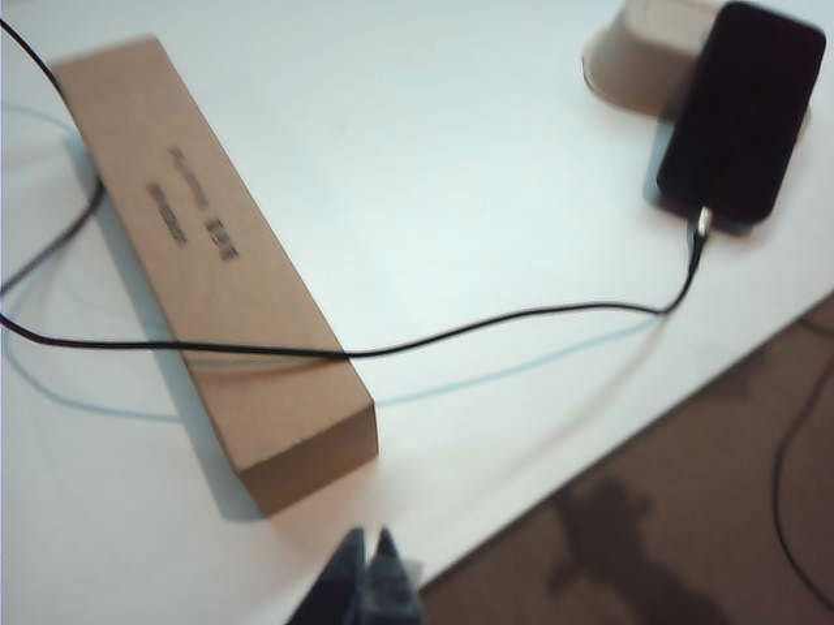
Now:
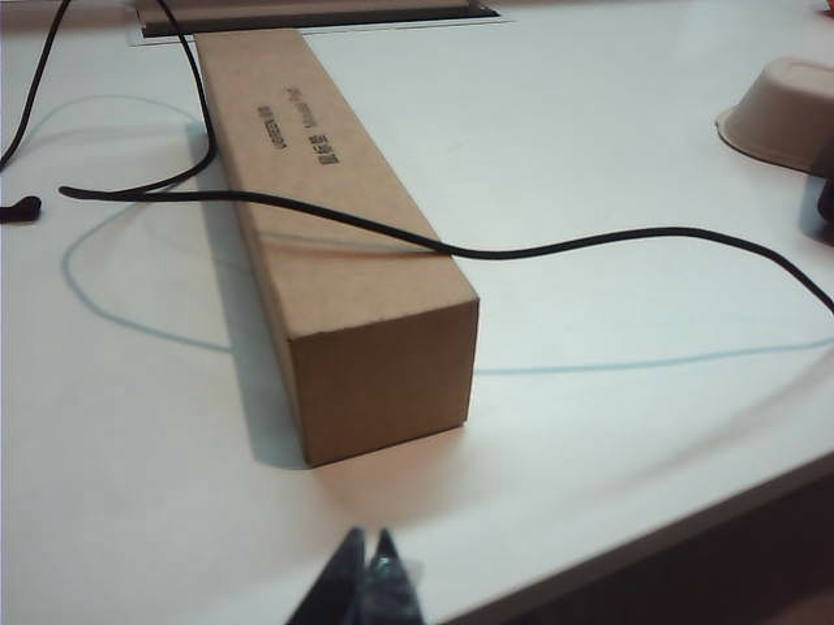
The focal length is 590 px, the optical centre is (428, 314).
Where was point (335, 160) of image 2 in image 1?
[234, 253]
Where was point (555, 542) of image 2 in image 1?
[449, 538]
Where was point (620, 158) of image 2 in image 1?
[495, 123]
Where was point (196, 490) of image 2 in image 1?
[185, 551]
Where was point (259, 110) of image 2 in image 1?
[150, 189]
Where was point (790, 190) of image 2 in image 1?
[641, 144]
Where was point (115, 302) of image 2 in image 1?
[64, 386]
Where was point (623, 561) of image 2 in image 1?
[496, 537]
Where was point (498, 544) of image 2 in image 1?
[410, 549]
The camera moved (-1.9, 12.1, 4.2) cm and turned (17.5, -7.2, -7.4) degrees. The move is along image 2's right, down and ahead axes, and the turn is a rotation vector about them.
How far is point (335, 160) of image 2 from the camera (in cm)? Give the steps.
Same point in image 1: (234, 253)
Lens distortion: small
Without the rotation = (234, 253) rotated by (-17.5, 7.2, 7.4) degrees = (310, 414)
Shift in y = 414 - 160 = 254 px
Pixels from centre = 414 - 314 = 100 px
Depth = (focal length * move down - pixels from centre * move ahead) / shift = (590 * 12.1 - 100 * 4.2) / 254 = (7139 - 420) / 254 = 6719 / 254 = 26.5 cm
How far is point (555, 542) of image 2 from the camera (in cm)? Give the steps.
Same point in image 1: (449, 538)
Lens distortion: small
Without the rotation = (449, 538) rotated by (-17.5, 7.2, 7.4) degrees = (487, 790)
Shift in y = 790 - 542 = 248 px
Pixels from centre = 790 - 314 = 476 px
Depth = (focal length * move down - pixels from centre * move ahead) / shift = (590 * 12.1 - 476 * 4.2) / 248 = (7139 - 1999.2) / 248 = 5139.8 / 248 = 20.7 cm
